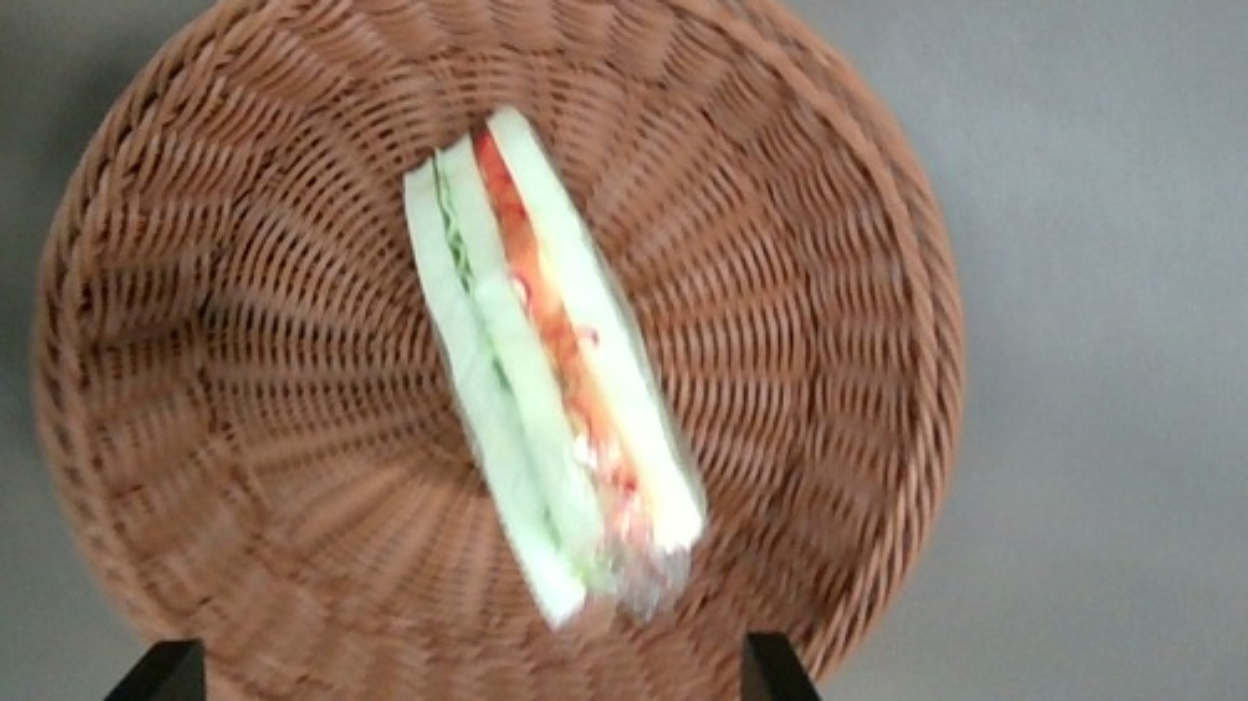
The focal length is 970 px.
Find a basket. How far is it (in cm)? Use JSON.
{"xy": [269, 483], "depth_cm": 35.1}
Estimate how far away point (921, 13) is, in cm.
34.2
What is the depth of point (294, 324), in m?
0.34
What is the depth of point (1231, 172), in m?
0.36
